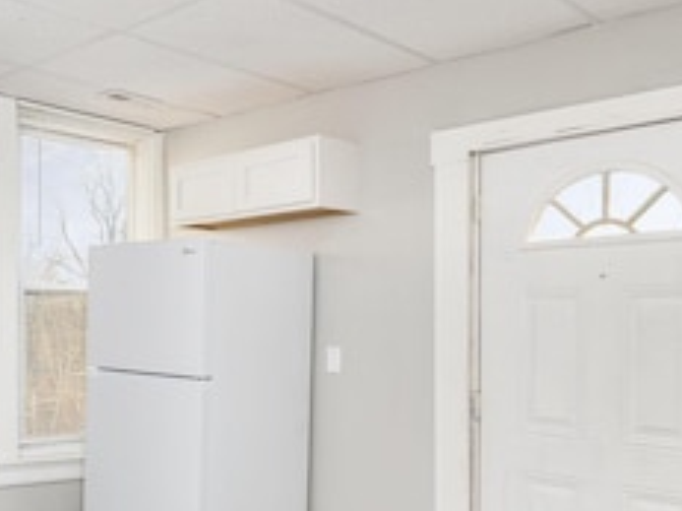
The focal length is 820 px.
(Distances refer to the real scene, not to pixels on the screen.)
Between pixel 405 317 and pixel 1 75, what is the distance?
6.38 feet

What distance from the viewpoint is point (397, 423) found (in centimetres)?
346

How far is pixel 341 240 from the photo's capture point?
369cm

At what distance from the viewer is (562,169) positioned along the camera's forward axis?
10.6 feet

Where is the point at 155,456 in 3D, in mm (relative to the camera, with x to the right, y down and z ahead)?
(-763, 831, 3268)

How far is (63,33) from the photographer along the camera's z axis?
286 centimetres

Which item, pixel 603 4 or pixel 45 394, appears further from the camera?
pixel 45 394

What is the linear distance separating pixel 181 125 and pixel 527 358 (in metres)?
2.07

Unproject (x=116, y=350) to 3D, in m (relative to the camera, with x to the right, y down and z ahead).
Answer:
(-0.98, 0.41, 3.48)

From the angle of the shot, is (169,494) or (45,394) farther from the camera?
(45,394)

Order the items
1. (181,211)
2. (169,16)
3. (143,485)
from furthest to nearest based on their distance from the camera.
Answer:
(181,211) > (143,485) > (169,16)

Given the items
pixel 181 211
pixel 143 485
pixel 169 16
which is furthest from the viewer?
pixel 181 211

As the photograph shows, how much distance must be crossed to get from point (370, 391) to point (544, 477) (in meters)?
0.74

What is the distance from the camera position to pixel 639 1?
2.98 metres

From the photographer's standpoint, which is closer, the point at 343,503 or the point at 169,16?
the point at 169,16

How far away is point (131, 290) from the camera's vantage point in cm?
344

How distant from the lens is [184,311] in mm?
3237

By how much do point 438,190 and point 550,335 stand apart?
69 centimetres

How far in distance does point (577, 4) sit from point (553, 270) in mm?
868

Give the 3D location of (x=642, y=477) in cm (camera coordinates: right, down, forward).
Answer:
(95, 75, 300)

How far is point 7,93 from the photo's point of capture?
357 cm

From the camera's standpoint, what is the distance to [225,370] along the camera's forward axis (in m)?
3.27

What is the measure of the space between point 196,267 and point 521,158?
124 cm
